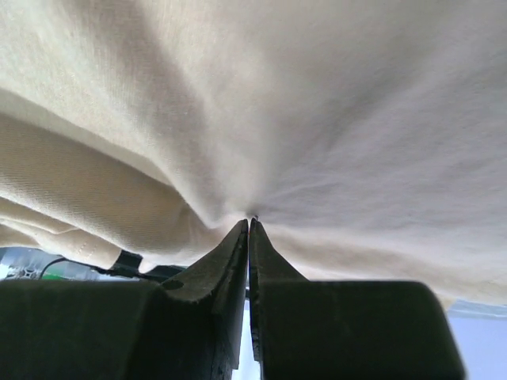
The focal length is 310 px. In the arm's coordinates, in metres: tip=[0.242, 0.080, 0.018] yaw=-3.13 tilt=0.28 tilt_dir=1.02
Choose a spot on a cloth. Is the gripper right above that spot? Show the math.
Cloth: at (344, 122)
Going straight down, the gripper lands at: (251, 213)
Gap right in the picture ≈ 0.029 m
Gap up in the picture ≈ 0.071 m
Picture right, in the arm's axes = (cos(yaw), sin(yaw)) = (cos(-3.13), sin(-3.13)) = (-1.000, -0.012)
Picture up, in the arm's axes = (-sin(yaw), cos(yaw)) = (0.012, -1.000)
Move = gap right × picture right + gap up × picture up = 0.029 × (-1.000, -0.012) + 0.071 × (0.012, -1.000) = (-0.028, -0.071) m
Target = tip + move = (0.242, 0.080) + (-0.028, -0.071) = (0.214, 0.009) m
Distance to move = √((-0.028)² + (-0.071)²) = 0.076 m
Lined up (within 0.02 m)? 0.076 ≥ 0.02, so no
